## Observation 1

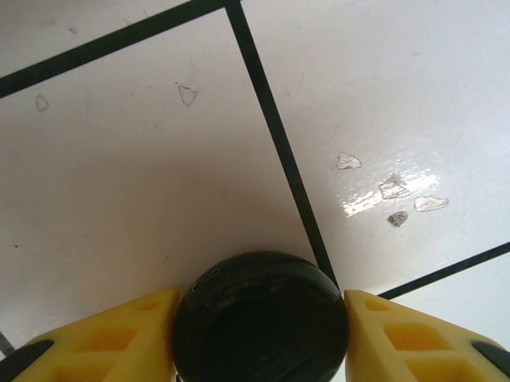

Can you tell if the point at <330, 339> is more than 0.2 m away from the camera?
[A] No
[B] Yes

A

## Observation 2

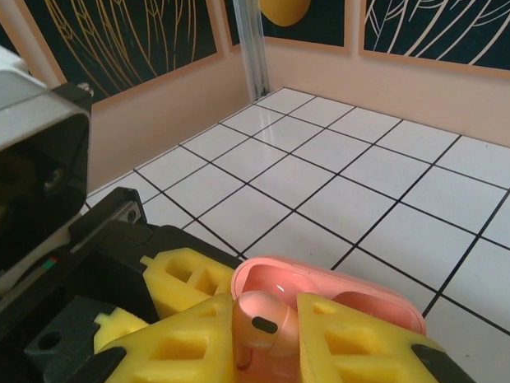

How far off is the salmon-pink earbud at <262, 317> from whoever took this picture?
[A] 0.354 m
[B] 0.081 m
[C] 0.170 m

B

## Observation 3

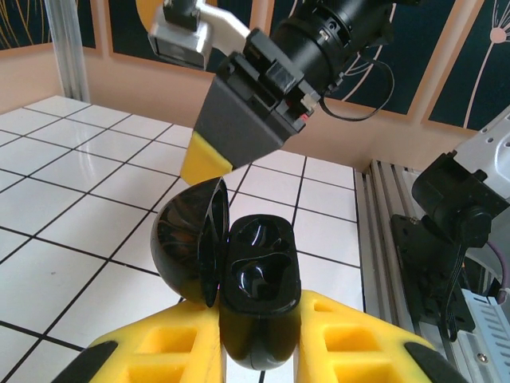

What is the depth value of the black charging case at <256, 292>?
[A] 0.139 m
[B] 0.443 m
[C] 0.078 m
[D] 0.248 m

C

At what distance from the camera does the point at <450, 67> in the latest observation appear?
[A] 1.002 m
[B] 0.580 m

B

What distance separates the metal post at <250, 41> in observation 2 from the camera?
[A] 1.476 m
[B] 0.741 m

B

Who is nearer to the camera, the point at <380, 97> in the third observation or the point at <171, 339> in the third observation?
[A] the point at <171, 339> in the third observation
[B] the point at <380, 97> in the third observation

A

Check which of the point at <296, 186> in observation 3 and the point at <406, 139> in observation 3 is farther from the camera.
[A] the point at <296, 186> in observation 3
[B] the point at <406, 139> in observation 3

B

